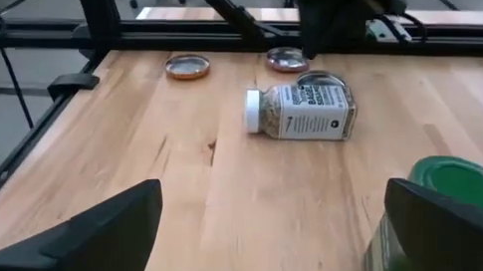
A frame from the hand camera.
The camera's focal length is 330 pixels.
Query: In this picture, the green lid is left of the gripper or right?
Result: right
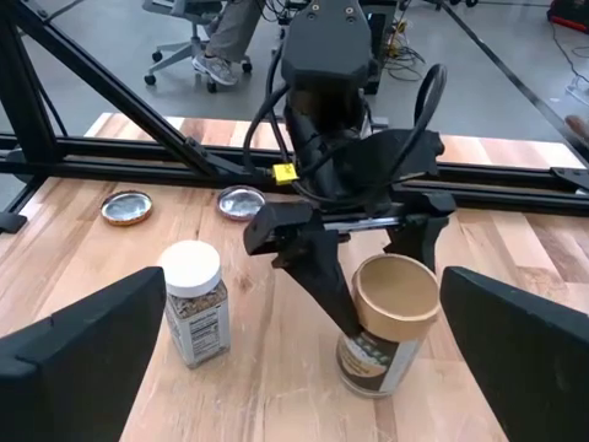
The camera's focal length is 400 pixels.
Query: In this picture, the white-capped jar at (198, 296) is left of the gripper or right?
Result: left
